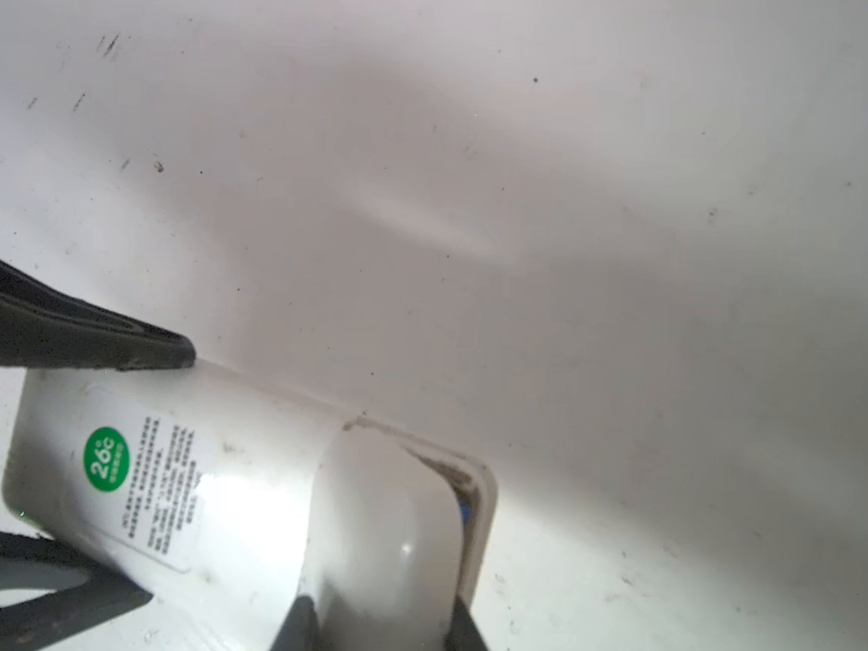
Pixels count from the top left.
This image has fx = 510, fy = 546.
Seen from the gripper's frame, the fingertips reach the round green sticker by moving 7 cm to the left, 1 cm up and 4 cm forward.
